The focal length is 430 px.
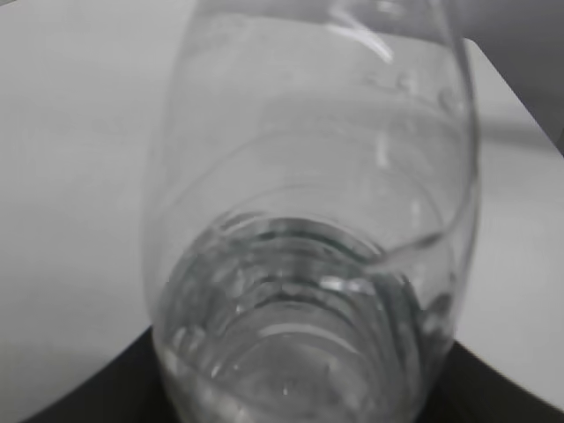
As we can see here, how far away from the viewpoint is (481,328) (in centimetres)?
19.2

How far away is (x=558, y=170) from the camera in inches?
12.28

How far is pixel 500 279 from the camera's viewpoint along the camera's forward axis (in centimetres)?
21.7

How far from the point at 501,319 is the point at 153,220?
0.176 m

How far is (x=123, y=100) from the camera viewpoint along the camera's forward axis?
0.342 metres

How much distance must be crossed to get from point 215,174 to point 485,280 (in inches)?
6.48

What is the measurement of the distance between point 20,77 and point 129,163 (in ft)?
0.541

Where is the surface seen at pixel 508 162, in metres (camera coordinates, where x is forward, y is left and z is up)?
(0.316, -0.164, 0.025)

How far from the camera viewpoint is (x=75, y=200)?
0.238 m

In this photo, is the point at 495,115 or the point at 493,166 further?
the point at 495,115

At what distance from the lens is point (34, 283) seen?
190 millimetres

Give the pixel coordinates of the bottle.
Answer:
(308, 229)

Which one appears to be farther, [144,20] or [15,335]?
[144,20]

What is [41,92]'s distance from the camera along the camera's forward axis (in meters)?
0.339

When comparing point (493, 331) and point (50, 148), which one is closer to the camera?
point (493, 331)

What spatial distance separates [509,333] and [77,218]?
0.214 m

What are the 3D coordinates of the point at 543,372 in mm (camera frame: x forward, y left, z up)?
(175, -105, -70)

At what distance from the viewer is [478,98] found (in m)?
0.417
